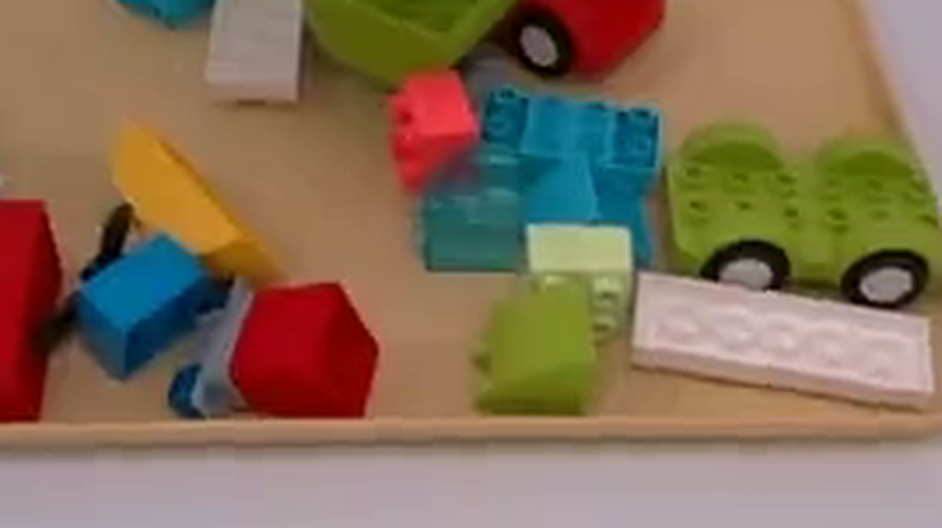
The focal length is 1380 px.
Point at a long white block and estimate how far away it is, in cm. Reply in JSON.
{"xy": [779, 344], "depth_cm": 43.3}
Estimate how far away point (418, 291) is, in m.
0.448
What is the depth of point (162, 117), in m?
0.489
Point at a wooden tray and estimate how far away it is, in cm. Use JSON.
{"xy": [674, 421], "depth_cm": 41.5}
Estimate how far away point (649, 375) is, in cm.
43.4
